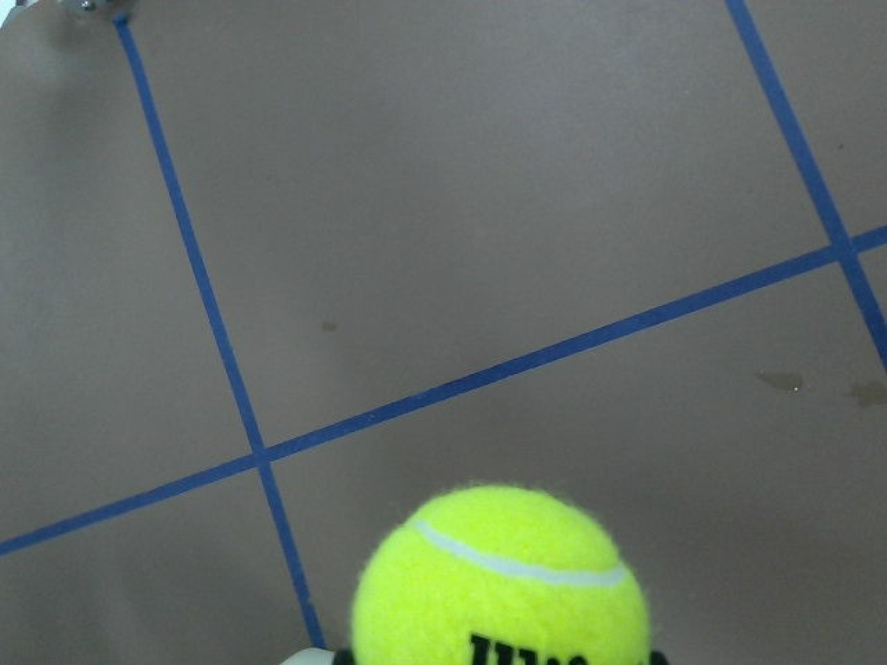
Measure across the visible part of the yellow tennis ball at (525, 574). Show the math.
Real span ≈ 5.6 cm
Edges: (363, 574), (631, 574)
Span in the image = 631 - 363 = 268 px
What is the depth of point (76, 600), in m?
0.483
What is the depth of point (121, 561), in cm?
47.5
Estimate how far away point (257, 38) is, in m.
0.467
